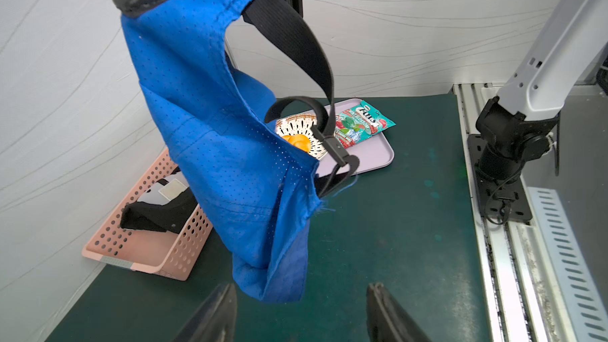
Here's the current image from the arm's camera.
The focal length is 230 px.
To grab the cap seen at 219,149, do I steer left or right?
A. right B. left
B
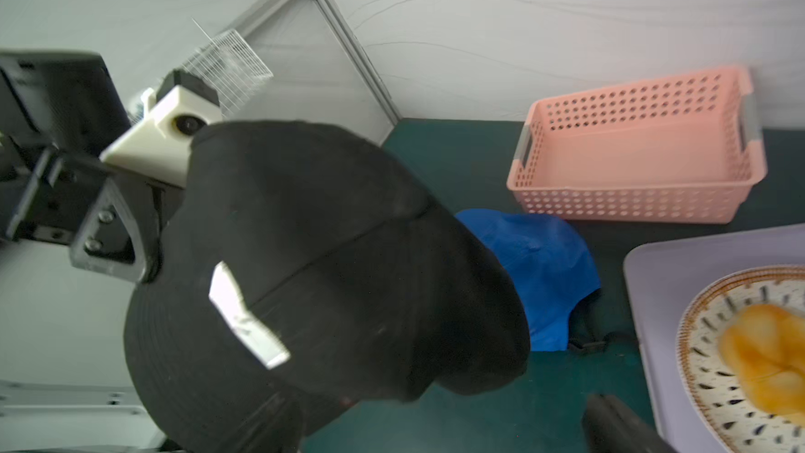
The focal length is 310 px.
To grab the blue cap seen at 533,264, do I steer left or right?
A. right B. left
A
